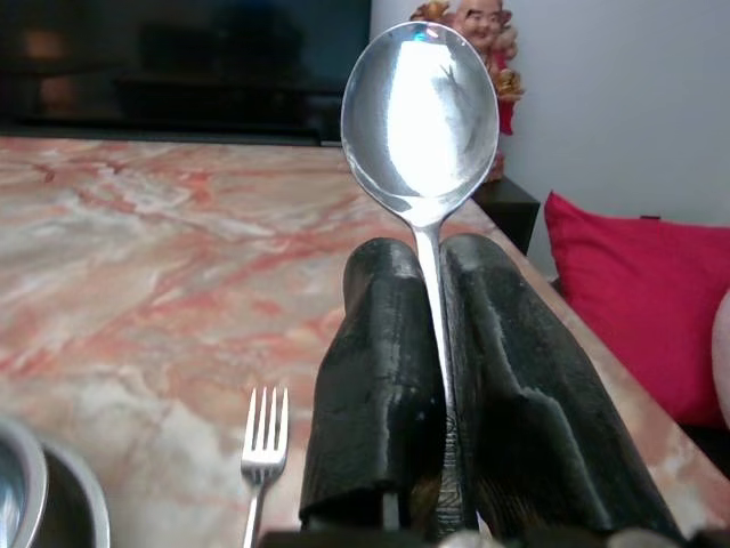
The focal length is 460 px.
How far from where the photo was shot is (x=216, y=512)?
8.48 inches

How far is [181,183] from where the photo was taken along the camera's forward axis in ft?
2.030

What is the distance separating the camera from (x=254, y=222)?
0.520m

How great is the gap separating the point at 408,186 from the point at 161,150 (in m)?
0.753

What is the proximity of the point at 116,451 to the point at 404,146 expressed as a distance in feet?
0.740

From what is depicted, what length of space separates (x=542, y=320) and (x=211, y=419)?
240 millimetres

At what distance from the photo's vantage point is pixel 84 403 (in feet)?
0.881

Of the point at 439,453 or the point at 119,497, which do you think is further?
the point at 119,497

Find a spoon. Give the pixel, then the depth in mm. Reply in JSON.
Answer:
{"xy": [420, 120], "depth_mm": 118}

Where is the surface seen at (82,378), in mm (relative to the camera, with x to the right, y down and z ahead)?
(-176, 68, 286)

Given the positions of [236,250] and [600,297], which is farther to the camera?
[600,297]

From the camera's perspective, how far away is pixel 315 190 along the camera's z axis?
0.633m

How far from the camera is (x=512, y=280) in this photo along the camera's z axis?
78mm

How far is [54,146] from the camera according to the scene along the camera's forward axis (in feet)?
2.411

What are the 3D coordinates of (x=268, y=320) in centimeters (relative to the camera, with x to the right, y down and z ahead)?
(-7.5, 3.9, 35.5)

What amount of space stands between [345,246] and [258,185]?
0.216 meters

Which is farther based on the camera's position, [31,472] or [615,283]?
[615,283]

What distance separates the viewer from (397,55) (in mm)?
118
